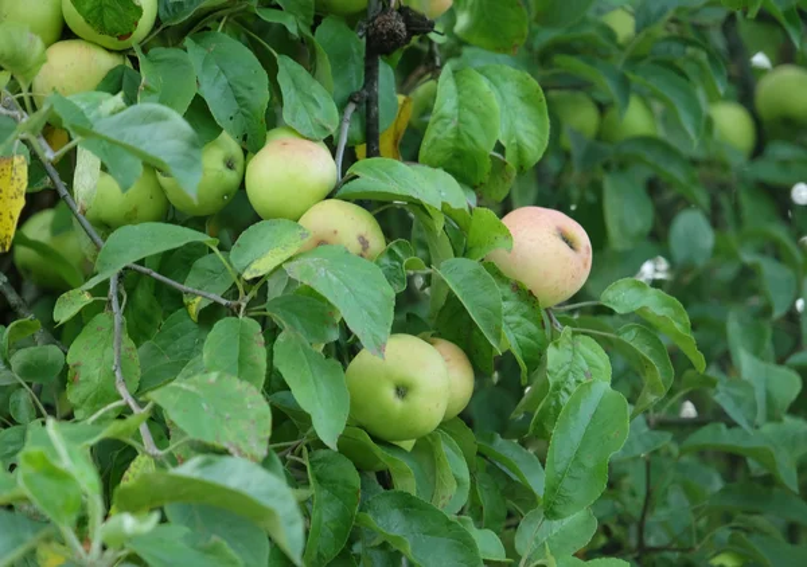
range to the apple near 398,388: 106.0 cm
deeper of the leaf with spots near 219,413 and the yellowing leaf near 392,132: the yellowing leaf
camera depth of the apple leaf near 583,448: 104.2 cm
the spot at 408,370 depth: 106.4 cm
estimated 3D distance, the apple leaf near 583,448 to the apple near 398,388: 12.3 cm
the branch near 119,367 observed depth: 100.7 cm
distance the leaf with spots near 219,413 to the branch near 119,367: 14.3 cm
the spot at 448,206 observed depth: 110.6 cm
